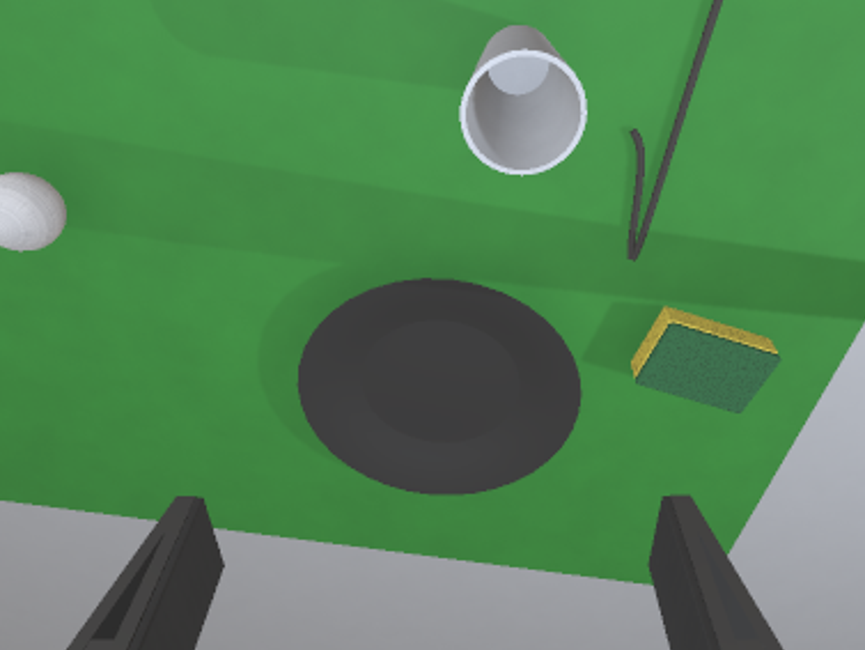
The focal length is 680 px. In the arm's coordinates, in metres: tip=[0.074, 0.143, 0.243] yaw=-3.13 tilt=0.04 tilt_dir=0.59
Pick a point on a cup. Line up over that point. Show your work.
Cup: at (521, 104)
Where the gripper would land: (476, 77)
Offset right in the picture ≈ 0.028 m
Offset up in the picture ≈ -0.042 m
Picture right, in the arm's axes = (cos(yaw), sin(yaw)) = (cos(-3.13), sin(-3.13)) = (-1.000, -0.012)
Picture up, in the arm's axes = (-sin(yaw), cos(yaw)) = (0.012, -1.000)
Move = offset right × picture right + offset up × picture up = 0.028 × (-1.000, -0.012) + (-0.042) × (0.012, -1.000) = (-0.029, 0.042) m
Goal = tip + move = (0.074, 0.143) + (-0.029, 0.042) = (0.045, 0.185) m
Distance to move = √((-0.029)² + 0.042²) = 0.051 m
Lined up before moving (within 0.02 m)? 0.051 ≥ 0.02, so no
